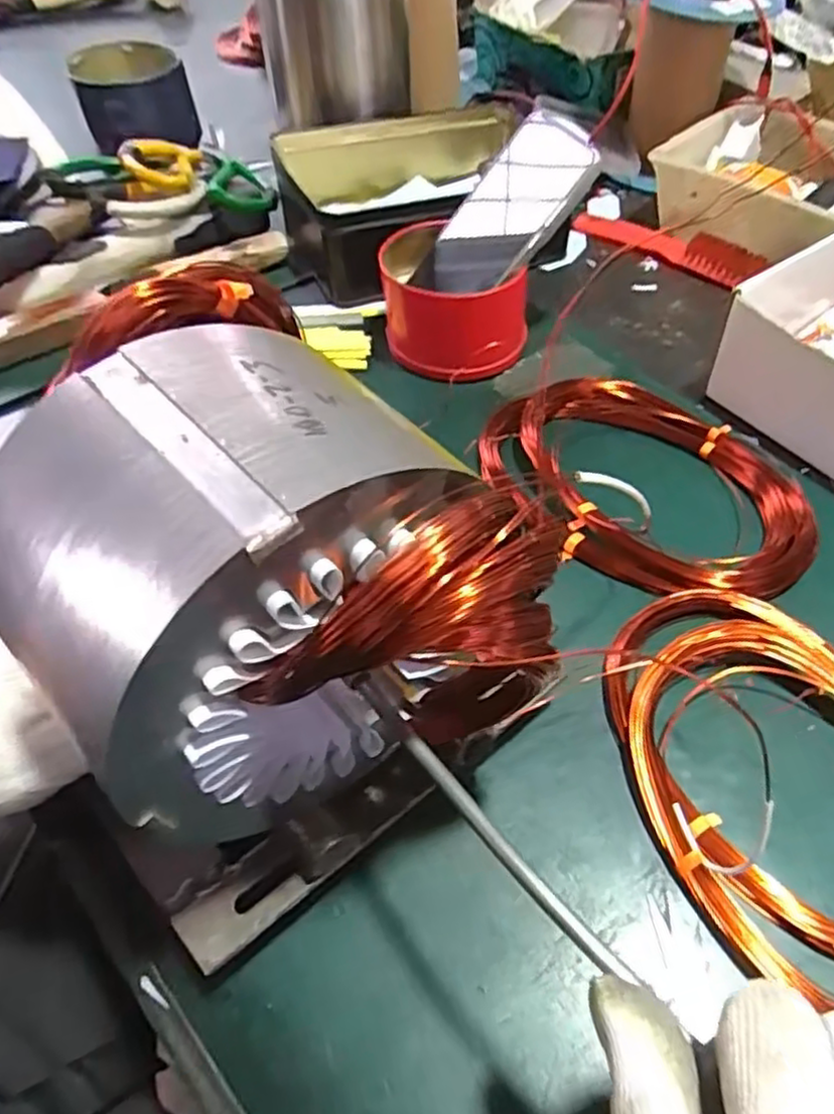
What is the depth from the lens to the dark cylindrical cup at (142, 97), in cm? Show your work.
Edge pixels: (75, 95), (192, 95)
Real size parallel to the image plane ≈ 10.7 cm
Size in pixels = 192 − 75 = 117 px
Focal length ≈ 720 px
Depth = focal length × real size ÷ size in pixels = 720 × 10.7 ÷ 117 = 65.8 cm
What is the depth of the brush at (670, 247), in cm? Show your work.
Edge pixels: (583, 211), (754, 276)
Real size parallel to the image plane ≈ 16.1 cm
Size in pixels = √((754 − 583)² + (276 − 211)²) = 183 px
Depth = focal length × real size ÷ size in pixels = 720 × 16.1 ÷ 183 = 63.3 cm
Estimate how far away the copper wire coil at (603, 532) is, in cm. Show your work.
Edge pixels: (489, 418), (808, 568)
Real size parallel to the image plane ≈ 22.3 cm
Size in pixels = √((808 − 489)² + (568 − 418)²) = 353 px
Depth = focal length × real size ÷ size in pixels = 720 × 22.3 ÷ 353 = 45.5 cm
